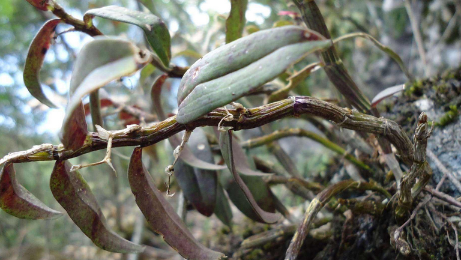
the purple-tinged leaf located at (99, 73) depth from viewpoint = 5 inches.
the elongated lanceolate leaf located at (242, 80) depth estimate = 5 inches.
